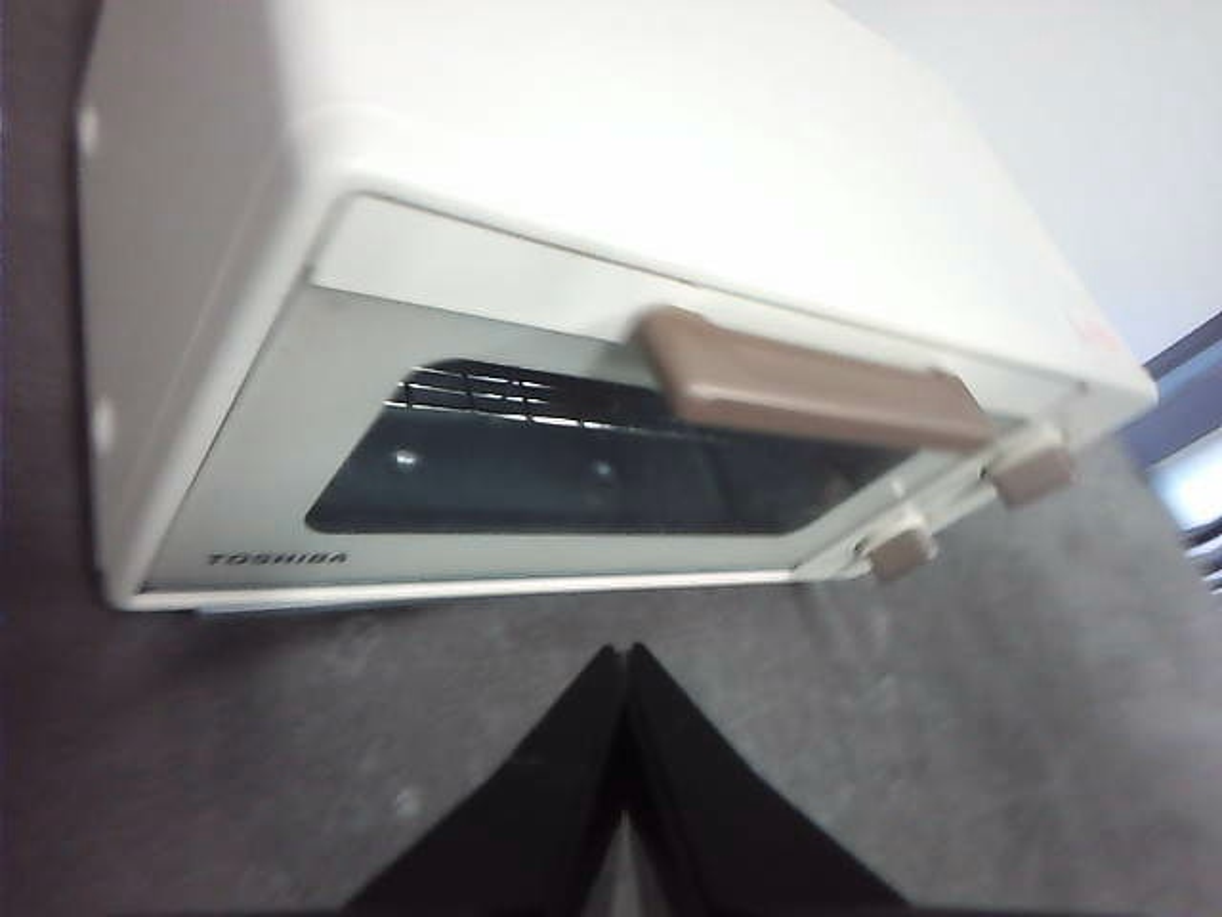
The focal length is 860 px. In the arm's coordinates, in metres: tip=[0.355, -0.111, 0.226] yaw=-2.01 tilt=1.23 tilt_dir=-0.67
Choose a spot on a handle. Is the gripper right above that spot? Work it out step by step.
Handle: pixel (810, 383)
Where the gripper would land: below the picture
Error right in the picture ≈ 0.056 m
Error up in the picture ≈ 0.104 m
Picture right, in the arm's axes = (cos(yaw), sin(yaw)) = (cos(-2.01), sin(-2.01)) = (-0.425, -0.905)
Picture up, in the arm's axes = (-sin(yaw), cos(yaw)) = (0.905, -0.425)
Move = error right * picture right + error up * picture up = 0.056 * (-0.425, -0.905) + 0.104 * (0.905, -0.425) = (0.070, -0.095) m
Goal = tip + move = (0.355, -0.111) + (0.070, -0.095) = (0.425, -0.206) m
Length of the move = sqrt(0.070^2 + (-0.095)^2) = 0.118 m
Lined up (within 0.02 m)? 0.118 >= 0.02, so no
